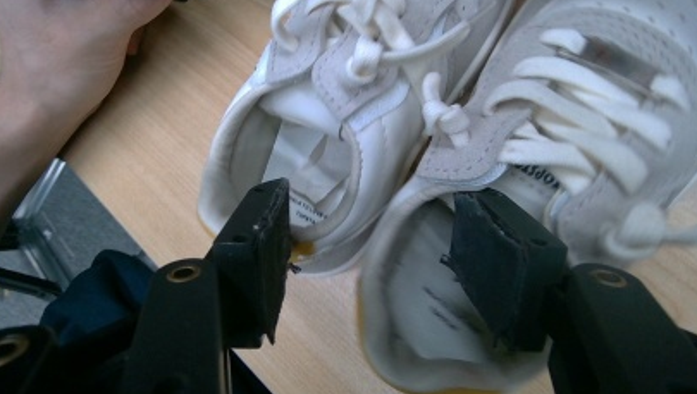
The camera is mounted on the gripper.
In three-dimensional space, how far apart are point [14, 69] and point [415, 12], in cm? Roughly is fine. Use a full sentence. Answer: The 3D distance between point [14, 69] and point [415, 12] comes to 20 centimetres.
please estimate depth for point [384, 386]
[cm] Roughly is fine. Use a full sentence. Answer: Point [384, 386] has a depth from the camera of 16 centimetres.
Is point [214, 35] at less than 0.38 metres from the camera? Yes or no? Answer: yes
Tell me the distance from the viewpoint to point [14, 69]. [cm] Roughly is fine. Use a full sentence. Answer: The distance from the camera to point [14, 69] is 18 centimetres.
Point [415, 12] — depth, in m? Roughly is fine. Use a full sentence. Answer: From the lens, point [415, 12] is about 0.12 metres away.
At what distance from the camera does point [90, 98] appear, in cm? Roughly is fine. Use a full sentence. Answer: In this image, the depth of point [90, 98] is roughly 20 centimetres.
